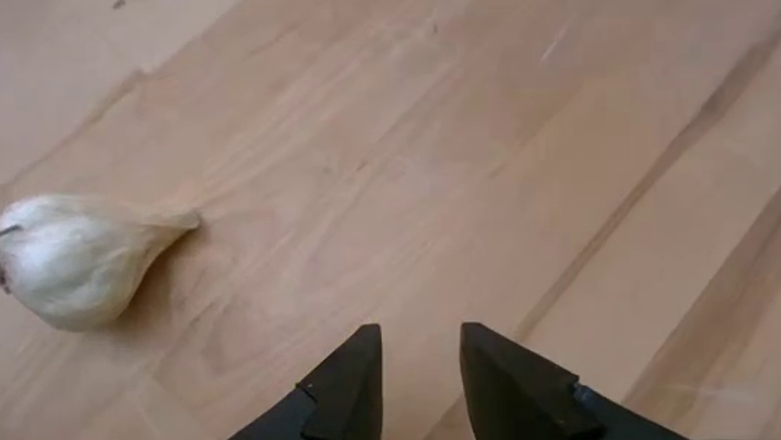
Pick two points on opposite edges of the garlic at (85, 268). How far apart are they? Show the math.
Physical span: about 4.5 cm
Edge pixels: (76, 329), (96, 198)
Span in pixels = sqrt((96 - 76)^2 + (329 - 198)^2) = 133 px
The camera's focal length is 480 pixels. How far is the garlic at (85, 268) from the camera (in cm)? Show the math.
Depth = focal length * physical span / span in pixels = 480 * 4.5 / 133 = 16.2 cm
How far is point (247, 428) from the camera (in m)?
0.06
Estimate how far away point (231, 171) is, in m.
0.20
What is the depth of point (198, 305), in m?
0.18
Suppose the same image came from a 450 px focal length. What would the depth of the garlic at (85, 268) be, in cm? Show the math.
Depth = focal length * physical span / span in pixels = 450 * 4.5 / 133 = 15.2 cm
